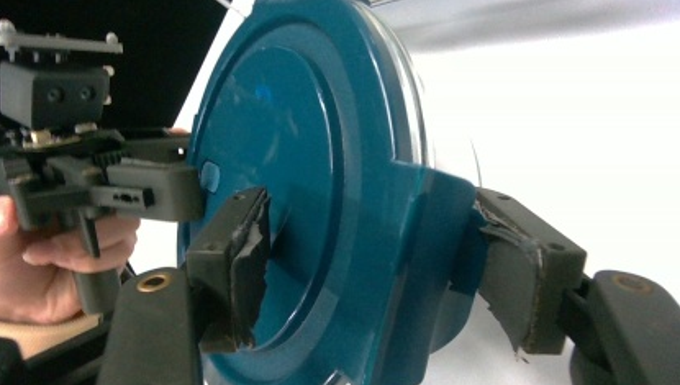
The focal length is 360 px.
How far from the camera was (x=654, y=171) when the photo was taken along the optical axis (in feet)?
0.379

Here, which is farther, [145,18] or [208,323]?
[145,18]

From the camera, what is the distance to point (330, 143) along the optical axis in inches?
3.38

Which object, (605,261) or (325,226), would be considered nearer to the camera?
(325,226)

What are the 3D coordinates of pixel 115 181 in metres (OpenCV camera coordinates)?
(-0.099, -0.005, 0.155)

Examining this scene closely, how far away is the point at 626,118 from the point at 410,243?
0.110 metres

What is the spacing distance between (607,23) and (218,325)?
17.4 cm

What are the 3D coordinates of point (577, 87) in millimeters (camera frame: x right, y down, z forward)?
(94, -41, 140)

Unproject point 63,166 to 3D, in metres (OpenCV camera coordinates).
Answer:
(-0.129, -0.012, 0.163)

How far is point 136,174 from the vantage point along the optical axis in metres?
0.152

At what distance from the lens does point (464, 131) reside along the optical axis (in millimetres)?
168

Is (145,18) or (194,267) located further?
(145,18)

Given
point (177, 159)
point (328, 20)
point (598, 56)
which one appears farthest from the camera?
point (177, 159)

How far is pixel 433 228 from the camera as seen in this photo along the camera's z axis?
0.071 m

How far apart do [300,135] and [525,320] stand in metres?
0.068

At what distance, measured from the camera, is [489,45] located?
0.176m

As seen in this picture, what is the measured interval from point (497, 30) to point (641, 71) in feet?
0.222

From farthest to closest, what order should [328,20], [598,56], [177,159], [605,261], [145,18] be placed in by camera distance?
[145,18], [177,159], [598,56], [605,261], [328,20]

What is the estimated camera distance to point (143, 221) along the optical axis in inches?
16.83

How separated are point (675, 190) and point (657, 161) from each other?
11 mm

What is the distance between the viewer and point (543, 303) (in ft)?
0.228

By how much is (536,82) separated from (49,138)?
9.72 inches

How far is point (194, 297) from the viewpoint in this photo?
0.068 m
